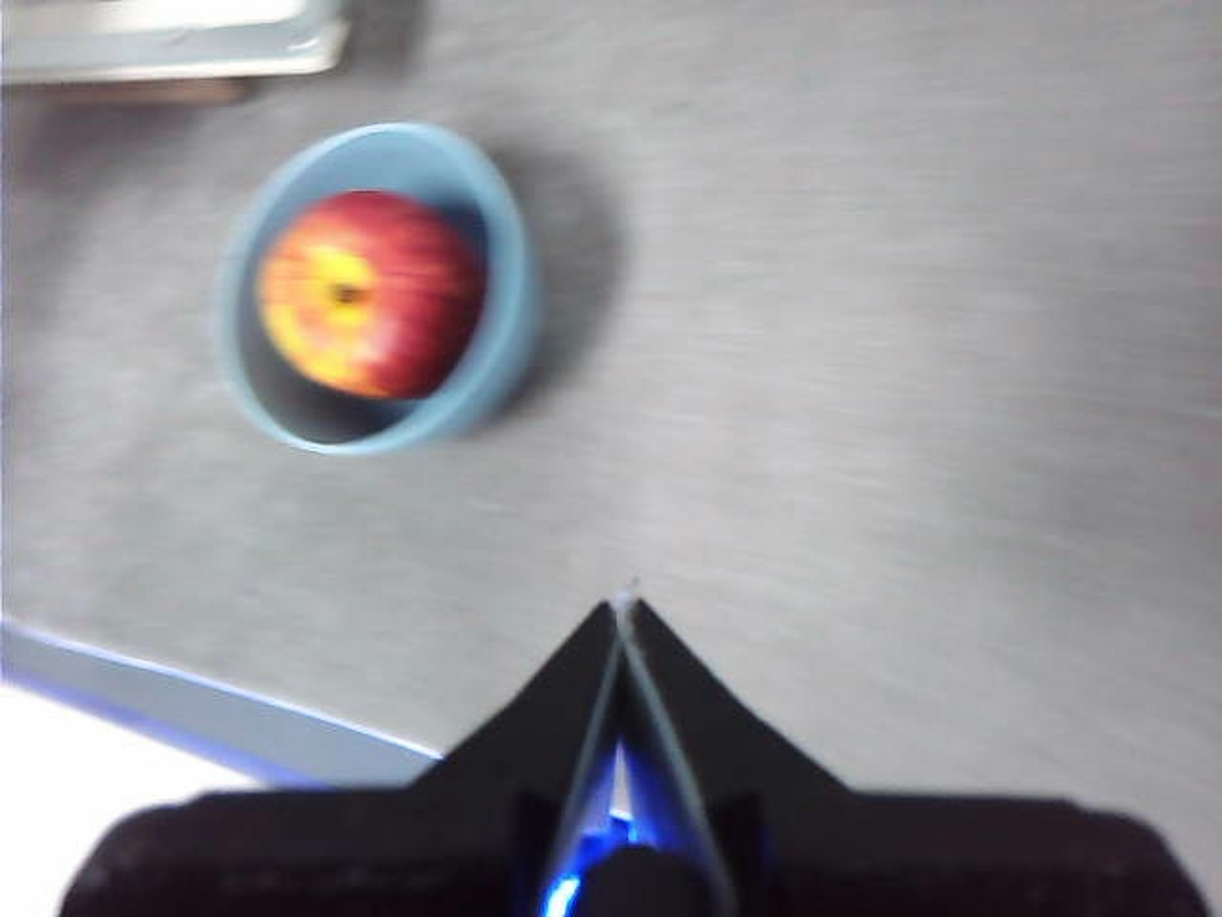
Set the gripper width for the blue bowl at pixel (426, 163): how wide is it? Reply in plain English.
The real width of the blue bowl at pixel (426, 163) is roughly 12.0cm.
I'd like to know the width of the apple at pixel (371, 285). Reply in plain English.
A gripper closing on the apple at pixel (371, 285) needs an opening of about 8.0cm.
I want to know how far the blue bowl at pixel (426, 163) is from the apple at pixel (371, 285). Reply in plain English.
Taking depth into account, the blue bowl at pixel (426, 163) and the apple at pixel (371, 285) are 5.9cm apart.
The apple at pixel (371, 285) — depth? Reply in plain English.
In camera coordinates, the apple at pixel (371, 285) has a depth of 28.9cm.
